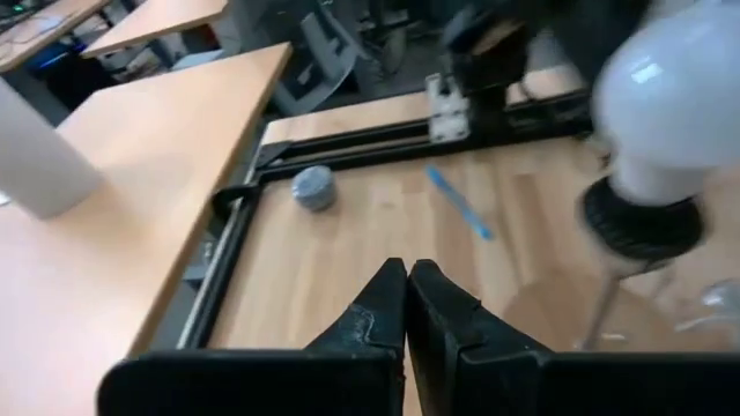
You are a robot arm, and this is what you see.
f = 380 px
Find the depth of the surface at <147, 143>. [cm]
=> 89.1 cm
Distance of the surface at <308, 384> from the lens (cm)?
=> 3.5 cm
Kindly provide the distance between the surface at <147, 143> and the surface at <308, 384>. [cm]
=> 102.4 cm
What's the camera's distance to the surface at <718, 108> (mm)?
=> 116 mm
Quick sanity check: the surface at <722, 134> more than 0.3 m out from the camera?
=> nope
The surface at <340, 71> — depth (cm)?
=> 150.4 cm
